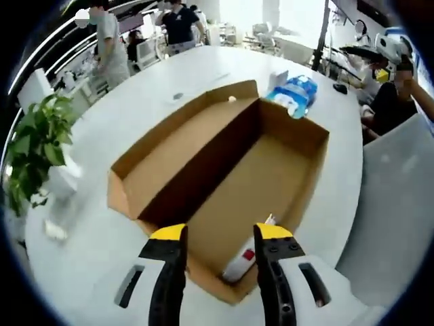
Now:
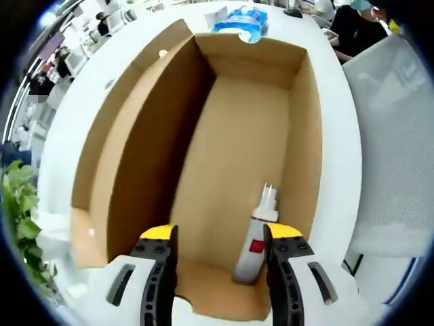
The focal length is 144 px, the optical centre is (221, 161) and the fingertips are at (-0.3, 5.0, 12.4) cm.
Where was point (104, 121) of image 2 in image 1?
[164, 129]
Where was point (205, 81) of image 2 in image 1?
[254, 134]
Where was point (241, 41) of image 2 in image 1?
[287, 114]
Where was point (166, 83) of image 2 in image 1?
[232, 127]
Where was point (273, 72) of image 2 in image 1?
[303, 142]
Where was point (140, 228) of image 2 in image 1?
[167, 215]
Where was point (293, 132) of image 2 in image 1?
[301, 188]
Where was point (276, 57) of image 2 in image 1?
[307, 133]
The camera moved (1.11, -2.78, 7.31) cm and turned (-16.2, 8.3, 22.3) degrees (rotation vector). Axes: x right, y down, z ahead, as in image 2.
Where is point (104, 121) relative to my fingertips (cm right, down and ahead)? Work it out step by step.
Same point in image 1: (164, 129)
Lens distortion: too large to triangulate
Depth ≈ 18.4 cm
Right of the camera ≈ -20.6 cm
Down from the camera ≈ -7.0 cm
From the fingertips = (right, down, depth) - fingertips = (-20.6, -7.0, 18.4) - (-0.3, 5.0, 12.4) = (-20.3, -12.0, 6.0) cm
Between the fingers? no
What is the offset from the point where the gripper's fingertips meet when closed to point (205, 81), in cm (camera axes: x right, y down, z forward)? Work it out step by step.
Same point in image 1: (254, 134)
Lens distortion: too large to triangulate
Depth ≈ 20.9 cm
Right of the camera ≈ -2.6 cm
Down from the camera ≈ -13.2 cm
From the fingertips = (right, down, depth) - fingertips = (-2.6, -13.2, 20.9) - (-0.3, 5.0, 12.4) = (-2.3, -18.2, 8.5) cm
Between the fingers? no
